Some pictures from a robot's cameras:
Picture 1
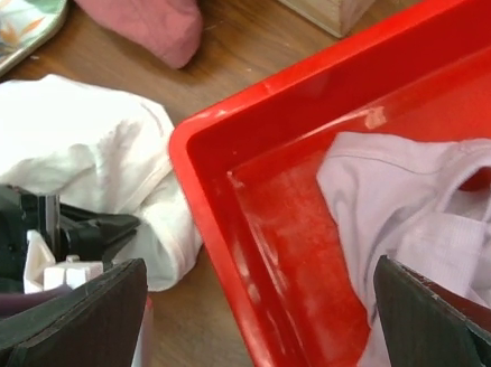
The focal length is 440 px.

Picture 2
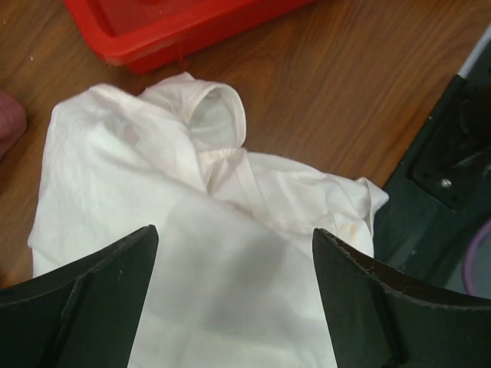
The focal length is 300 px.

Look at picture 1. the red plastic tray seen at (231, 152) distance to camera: 326 mm
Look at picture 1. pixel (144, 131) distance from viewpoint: 328 mm
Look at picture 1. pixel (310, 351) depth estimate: 308 mm
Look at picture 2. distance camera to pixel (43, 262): 190 mm
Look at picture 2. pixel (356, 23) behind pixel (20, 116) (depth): 74 mm
